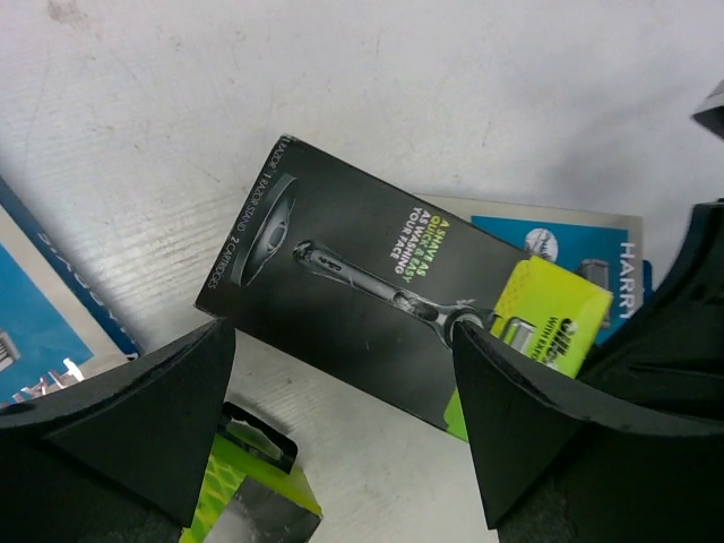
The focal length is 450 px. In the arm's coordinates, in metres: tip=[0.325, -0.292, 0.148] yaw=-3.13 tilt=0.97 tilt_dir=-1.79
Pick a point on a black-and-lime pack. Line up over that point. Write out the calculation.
Black-and-lime pack: at (351, 274)
Where the gripper would land: (307, 319)
Gap right in the image ~ 0.019 m
Gap up in the image ~ 0.022 m
Image right, in the arm's axes = (cos(yaw), sin(yaw)) = (cos(-3.13), sin(-3.13)) = (-1.000, -0.012)
Image up, in the arm's axes = (-sin(yaw), cos(yaw)) = (0.012, -1.000)
Move = gap right * image right + gap up * image up = 0.019 * (-1.000, -0.012) + 0.022 * (0.012, -1.000) = (-0.019, -0.022) m
New position = tip + move = (0.325, -0.292) + (-0.019, -0.022) = (0.306, -0.314) m
Distance to move = sqrt((-0.019)**2 + (-0.022)**2) = 0.029 m
Lined up already (within 0.02 m)? 0.029 >= 0.02, so no
